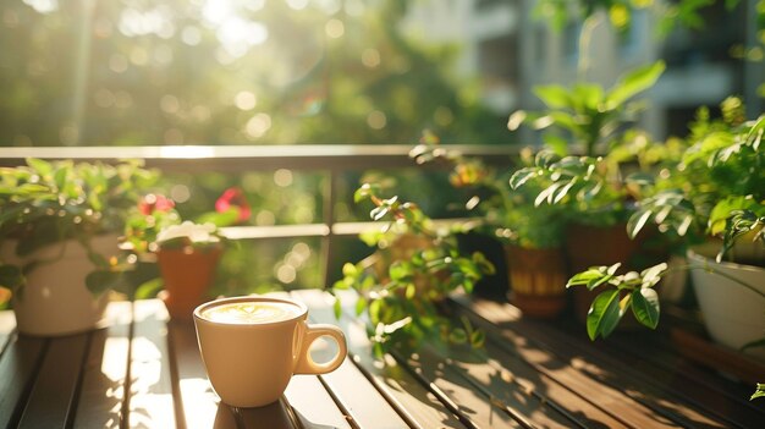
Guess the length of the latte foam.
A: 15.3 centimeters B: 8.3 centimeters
B: 8.3 centimeters
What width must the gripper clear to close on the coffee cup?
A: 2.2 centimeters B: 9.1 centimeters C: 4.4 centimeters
B: 9.1 centimeters
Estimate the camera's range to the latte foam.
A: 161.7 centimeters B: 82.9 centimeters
B: 82.9 centimeters
